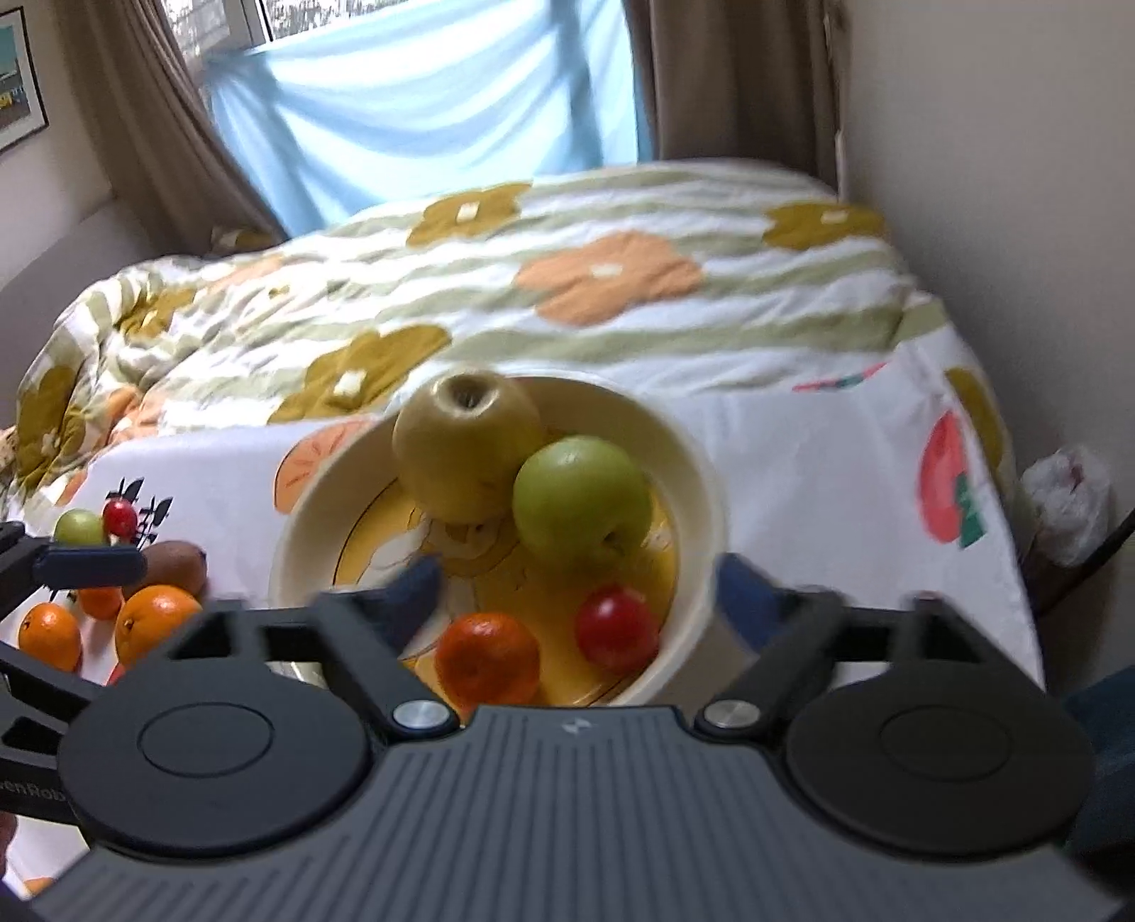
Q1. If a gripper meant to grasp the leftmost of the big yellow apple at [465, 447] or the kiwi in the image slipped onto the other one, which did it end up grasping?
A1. The big yellow apple

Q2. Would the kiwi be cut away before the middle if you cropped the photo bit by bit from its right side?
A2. No

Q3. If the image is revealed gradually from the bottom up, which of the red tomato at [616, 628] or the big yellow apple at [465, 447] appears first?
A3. The red tomato

